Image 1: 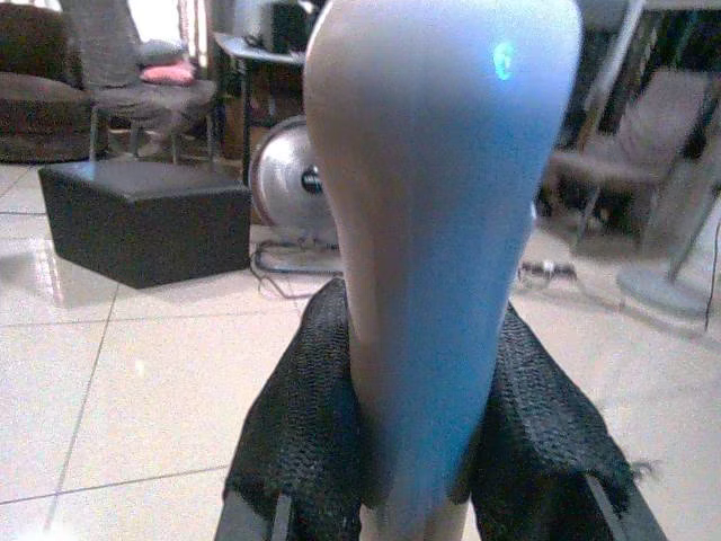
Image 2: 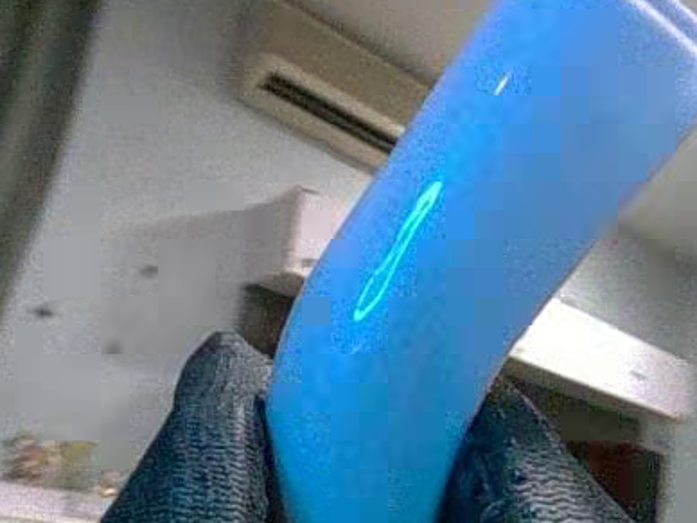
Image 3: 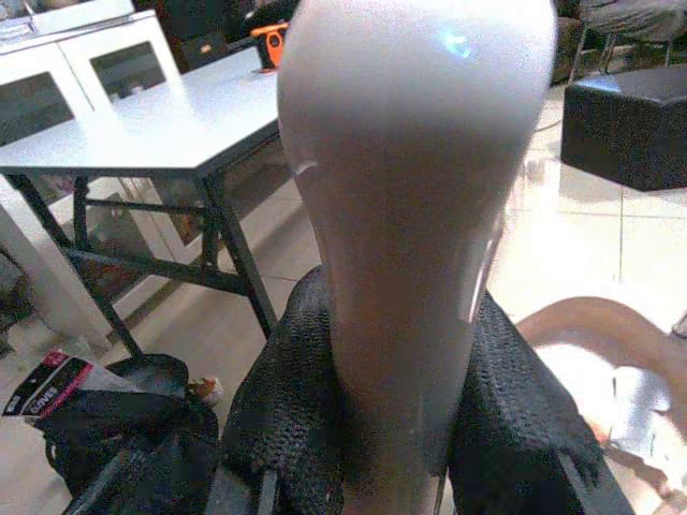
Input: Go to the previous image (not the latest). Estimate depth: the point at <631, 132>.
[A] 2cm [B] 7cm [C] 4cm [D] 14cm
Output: [B] 7cm
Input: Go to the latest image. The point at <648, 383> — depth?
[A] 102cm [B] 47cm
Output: [B] 47cm
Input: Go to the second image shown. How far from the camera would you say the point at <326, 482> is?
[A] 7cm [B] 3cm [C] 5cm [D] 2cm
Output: [A] 7cm
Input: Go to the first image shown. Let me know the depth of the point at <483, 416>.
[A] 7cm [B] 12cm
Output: [A] 7cm
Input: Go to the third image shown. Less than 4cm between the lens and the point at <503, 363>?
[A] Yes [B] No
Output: [B] No
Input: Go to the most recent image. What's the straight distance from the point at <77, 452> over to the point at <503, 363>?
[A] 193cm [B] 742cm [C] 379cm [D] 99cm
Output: [D] 99cm
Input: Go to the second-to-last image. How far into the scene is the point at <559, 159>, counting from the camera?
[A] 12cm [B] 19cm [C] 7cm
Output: [C] 7cm
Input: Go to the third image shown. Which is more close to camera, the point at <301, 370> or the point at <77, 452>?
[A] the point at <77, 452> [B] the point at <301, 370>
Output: [B] the point at <301, 370>
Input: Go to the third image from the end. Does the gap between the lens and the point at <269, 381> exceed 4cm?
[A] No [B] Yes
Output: [B] Yes
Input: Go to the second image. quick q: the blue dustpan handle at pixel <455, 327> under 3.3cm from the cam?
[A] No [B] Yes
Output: [A] No
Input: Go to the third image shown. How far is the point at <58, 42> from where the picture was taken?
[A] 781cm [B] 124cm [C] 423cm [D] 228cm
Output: [B] 124cm
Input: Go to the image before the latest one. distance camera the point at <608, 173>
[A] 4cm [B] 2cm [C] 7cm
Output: [C] 7cm
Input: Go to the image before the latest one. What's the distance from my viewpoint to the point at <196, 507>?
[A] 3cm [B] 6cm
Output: [B] 6cm
